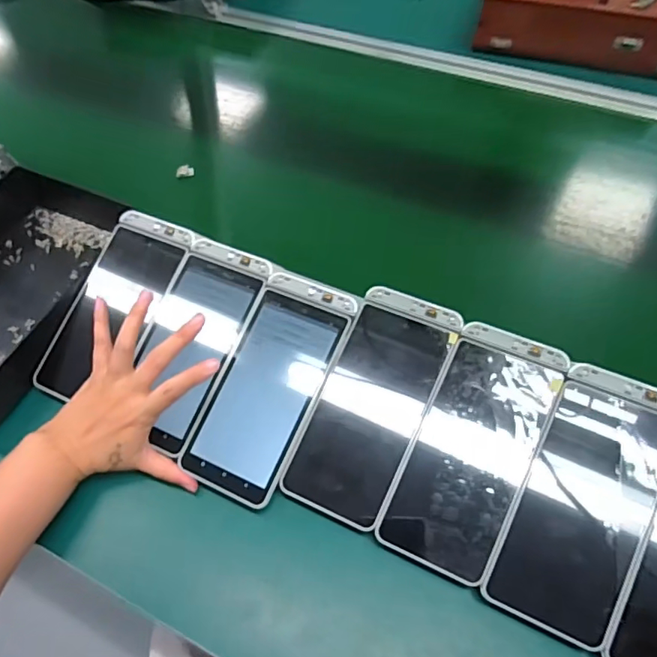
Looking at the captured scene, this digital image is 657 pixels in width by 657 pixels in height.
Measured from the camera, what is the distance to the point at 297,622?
1.143ft

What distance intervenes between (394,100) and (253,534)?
115.1 centimetres

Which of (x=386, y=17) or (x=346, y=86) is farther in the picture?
(x=346, y=86)

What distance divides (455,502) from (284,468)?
128mm

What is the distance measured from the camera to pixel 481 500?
38.3cm

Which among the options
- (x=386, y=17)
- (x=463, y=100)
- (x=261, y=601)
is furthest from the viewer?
(x=463, y=100)

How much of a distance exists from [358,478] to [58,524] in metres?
0.236

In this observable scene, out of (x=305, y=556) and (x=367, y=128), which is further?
(x=367, y=128)

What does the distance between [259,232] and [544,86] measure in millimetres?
802

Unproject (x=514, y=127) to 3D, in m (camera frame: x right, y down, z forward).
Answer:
(0.365, -0.392, 1.200)

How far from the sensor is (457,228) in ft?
4.421

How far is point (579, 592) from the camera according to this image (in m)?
0.359

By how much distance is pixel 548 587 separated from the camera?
0.363 m

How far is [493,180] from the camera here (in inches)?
49.65

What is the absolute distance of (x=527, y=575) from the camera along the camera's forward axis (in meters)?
0.365

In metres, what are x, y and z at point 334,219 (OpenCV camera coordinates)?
(0.000, -0.272, 1.451)

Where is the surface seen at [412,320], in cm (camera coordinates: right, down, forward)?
(6.3, -0.1, 43.9)

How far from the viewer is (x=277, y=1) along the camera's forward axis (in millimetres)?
1016

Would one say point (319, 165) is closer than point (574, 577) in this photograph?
No

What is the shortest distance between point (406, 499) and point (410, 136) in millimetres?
1096

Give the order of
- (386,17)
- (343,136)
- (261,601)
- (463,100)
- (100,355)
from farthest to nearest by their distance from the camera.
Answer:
(343,136)
(463,100)
(386,17)
(100,355)
(261,601)

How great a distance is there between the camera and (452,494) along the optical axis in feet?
1.258

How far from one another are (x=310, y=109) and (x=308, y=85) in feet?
0.168
